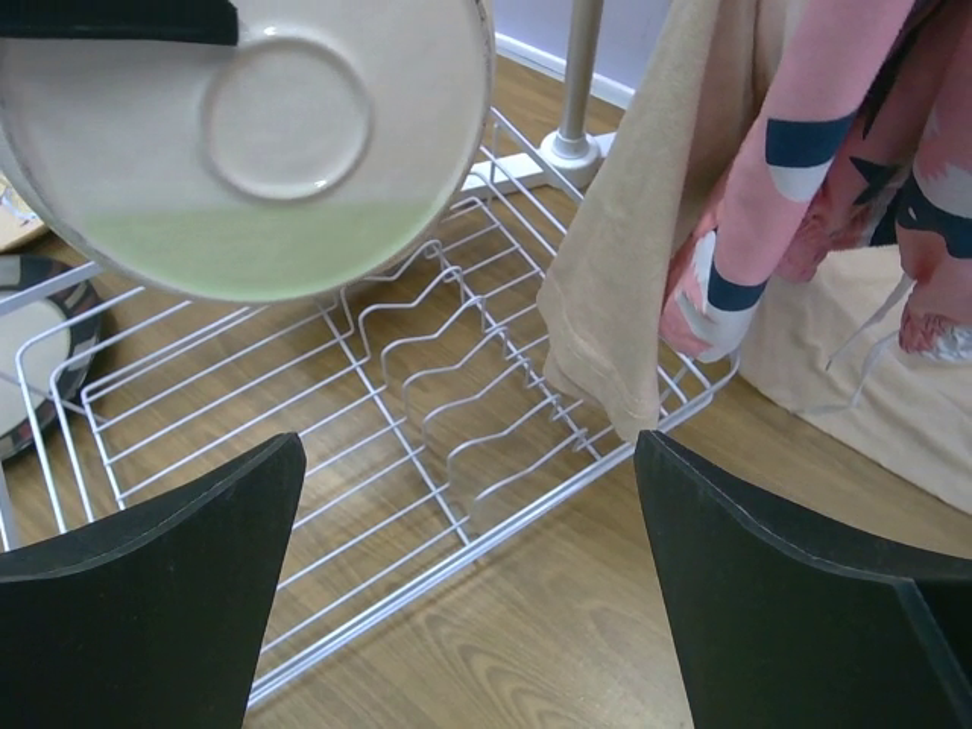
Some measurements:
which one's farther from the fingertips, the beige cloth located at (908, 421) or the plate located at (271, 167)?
The beige cloth.
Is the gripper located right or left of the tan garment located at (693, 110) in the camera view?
Left.
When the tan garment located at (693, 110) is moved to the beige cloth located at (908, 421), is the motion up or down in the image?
Down.
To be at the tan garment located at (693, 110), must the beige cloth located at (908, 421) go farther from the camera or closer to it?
Closer.
